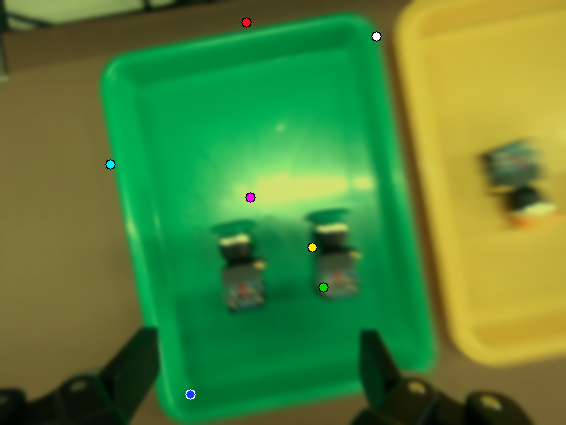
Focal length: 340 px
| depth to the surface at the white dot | 0.302 metres |
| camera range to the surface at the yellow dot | 0.328 metres |
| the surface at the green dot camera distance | 0.303 metres |
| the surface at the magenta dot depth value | 0.328 metres |
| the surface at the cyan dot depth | 0.327 metres |
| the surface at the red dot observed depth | 0.328 metres |
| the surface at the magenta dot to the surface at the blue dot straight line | 0.193 metres |
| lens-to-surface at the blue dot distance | 0.318 metres |
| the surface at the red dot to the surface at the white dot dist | 0.124 metres |
